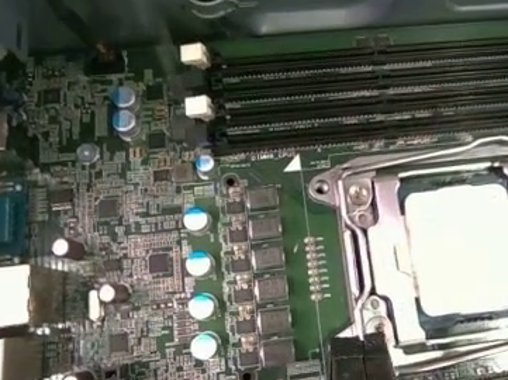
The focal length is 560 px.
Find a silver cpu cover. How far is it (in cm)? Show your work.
Position in the image: (463, 269)
Endpoints: (443, 150), (479, 356)
Apparent span = sqrt((479 - 443)^2 + (356 - 150)^2) = 209 px
Real span: about 7.4 cm
Depth = focal length * real span / apparent span = 560 * 7.4 / 209 = 19.8 cm
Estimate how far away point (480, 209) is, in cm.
19.9
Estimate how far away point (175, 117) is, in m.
0.204
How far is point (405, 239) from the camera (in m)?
0.195
